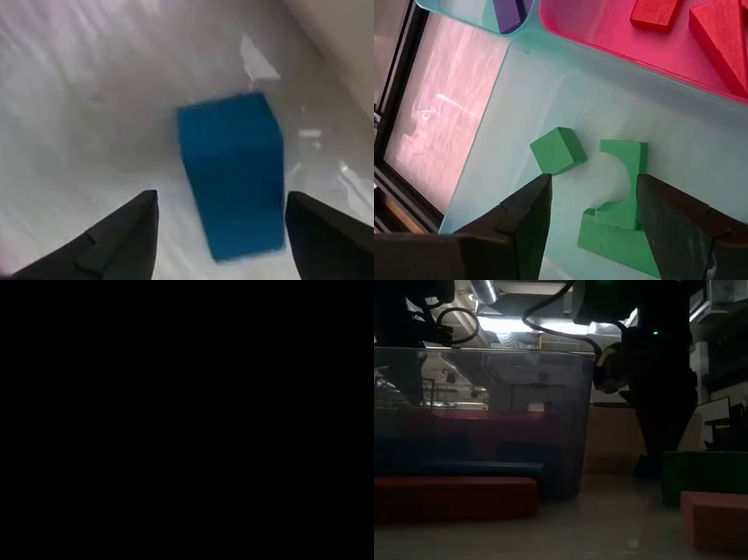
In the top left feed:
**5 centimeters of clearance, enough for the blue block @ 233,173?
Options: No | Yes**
Yes

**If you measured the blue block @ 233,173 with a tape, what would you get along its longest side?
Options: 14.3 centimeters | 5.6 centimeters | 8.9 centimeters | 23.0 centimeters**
5.6 centimeters

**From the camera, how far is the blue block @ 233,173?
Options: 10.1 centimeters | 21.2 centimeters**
10.1 centimeters

